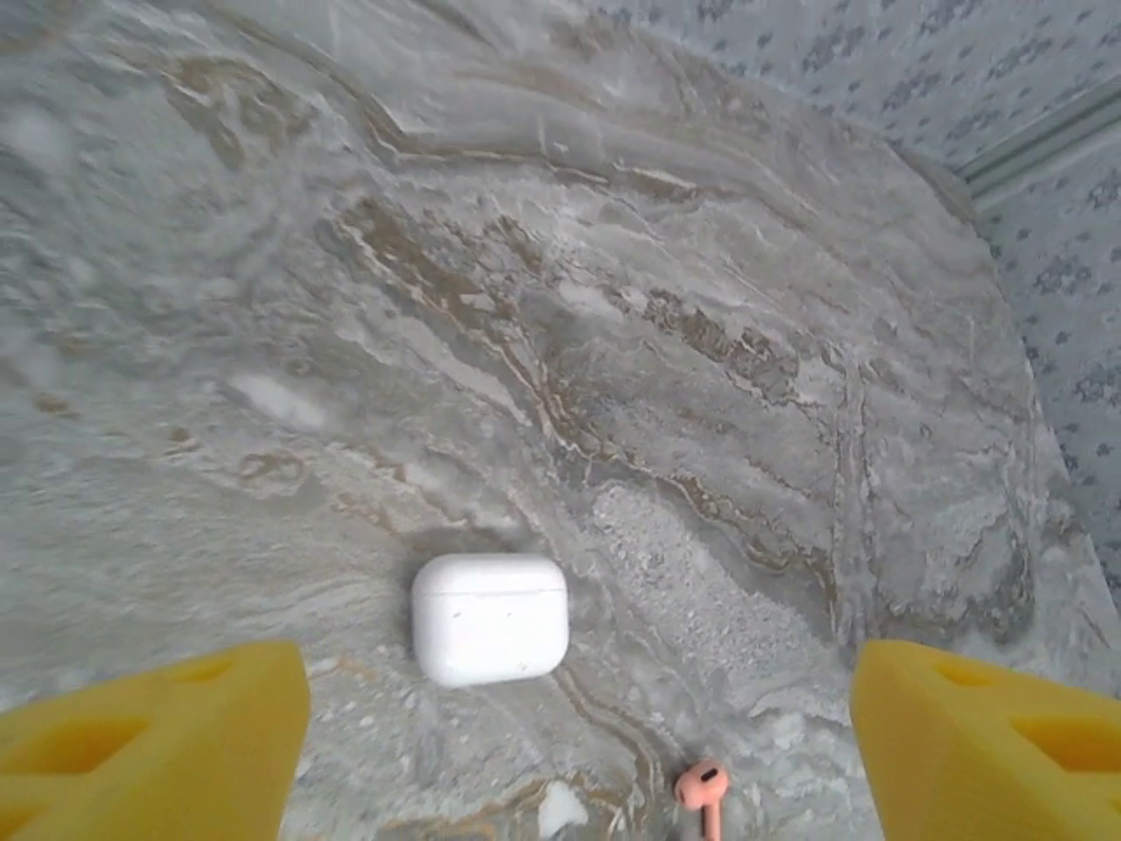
camera frame is x right, y down, z forward. where is the earbud, in centimeters?
(5.7, 14.8, 27.5)
